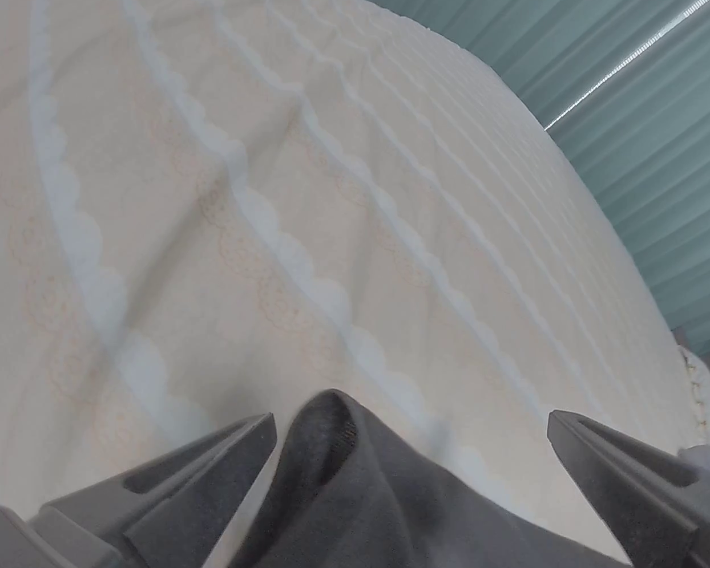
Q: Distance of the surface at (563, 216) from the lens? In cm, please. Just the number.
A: 43.9
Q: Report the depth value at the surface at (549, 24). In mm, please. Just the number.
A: 873
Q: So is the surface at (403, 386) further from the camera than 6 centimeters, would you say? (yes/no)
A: Yes.
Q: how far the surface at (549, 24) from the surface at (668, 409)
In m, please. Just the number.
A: 1.563
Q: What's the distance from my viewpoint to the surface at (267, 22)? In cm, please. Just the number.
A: 23.2
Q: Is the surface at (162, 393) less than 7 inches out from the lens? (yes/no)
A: Yes.
